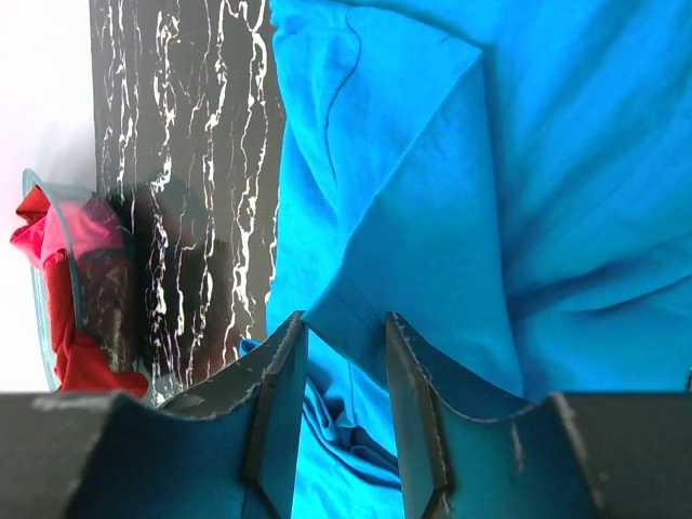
Input: How far left or right should I steer the arm to line up with the blue material at <487, 161>, in centimetres? A rough figure will do. Say it as you would aloud.
Output: Right: five centimetres
Input: How far forward, along the gripper's axis, is the cloth at <82, 370> from the tips of the jaws, in centimetres? A rough figure will do. Say it as you would aloud.
Output: Eleven centimetres
Input: Going 2 centimetres along the direction the fingers point: short of the blue material at <487, 161> still?
Output: Yes
Input: How far left or right of the fingertips is the cloth at <82, 370>, in centimetres? A rough figure will do. Say it as you would aloud.
Output: Left: twenty-seven centimetres
